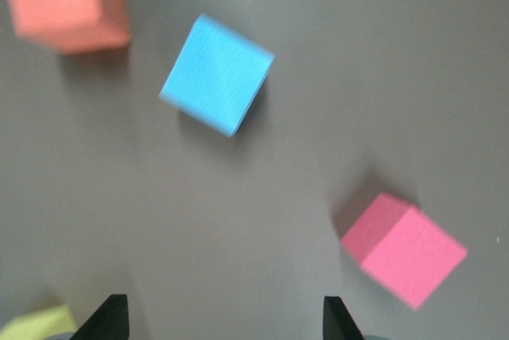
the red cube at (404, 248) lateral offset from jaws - right 131 millimeters
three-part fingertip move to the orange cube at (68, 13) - left 115 millimeters, up 179 millimeters and forward 82 millimeters
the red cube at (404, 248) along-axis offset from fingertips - 90 millimeters
